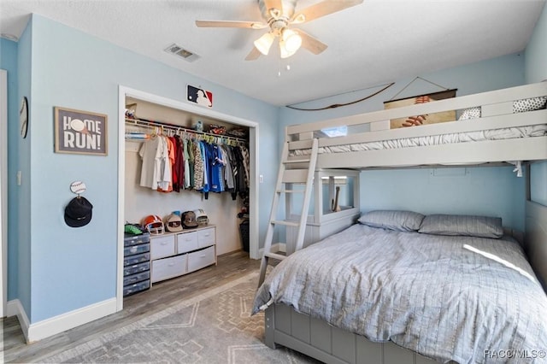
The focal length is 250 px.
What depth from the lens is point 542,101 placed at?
1.61 metres

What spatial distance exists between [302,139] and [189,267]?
2235mm

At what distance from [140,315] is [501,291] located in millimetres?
2629

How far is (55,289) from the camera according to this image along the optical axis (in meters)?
2.01

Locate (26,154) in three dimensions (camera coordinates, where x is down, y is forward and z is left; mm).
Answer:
(-222, 2018, 1973)

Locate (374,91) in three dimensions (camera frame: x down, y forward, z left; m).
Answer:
(-1.22, 3.39, -1.36)

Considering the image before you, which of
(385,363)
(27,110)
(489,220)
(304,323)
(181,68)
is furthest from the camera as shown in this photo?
(181,68)

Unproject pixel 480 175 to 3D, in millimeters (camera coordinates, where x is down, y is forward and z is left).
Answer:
(-68, 2693, -2214)

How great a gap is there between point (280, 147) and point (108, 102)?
2624 mm

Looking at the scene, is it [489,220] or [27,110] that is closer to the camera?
[27,110]

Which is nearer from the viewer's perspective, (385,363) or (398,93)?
(385,363)

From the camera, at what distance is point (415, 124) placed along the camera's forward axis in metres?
2.94

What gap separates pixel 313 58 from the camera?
2615mm

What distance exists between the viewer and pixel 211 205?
13.6 feet

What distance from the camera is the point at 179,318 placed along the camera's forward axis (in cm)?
223

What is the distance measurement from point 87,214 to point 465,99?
312cm

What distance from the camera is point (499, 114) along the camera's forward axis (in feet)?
5.55

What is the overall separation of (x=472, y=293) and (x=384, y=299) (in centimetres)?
39

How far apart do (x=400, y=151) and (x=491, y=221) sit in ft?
3.95

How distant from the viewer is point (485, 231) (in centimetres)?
228

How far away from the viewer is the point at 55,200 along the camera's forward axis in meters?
2.02

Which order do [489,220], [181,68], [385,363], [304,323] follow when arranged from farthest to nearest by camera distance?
[181,68] > [489,220] > [304,323] > [385,363]

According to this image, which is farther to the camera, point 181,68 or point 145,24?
point 181,68
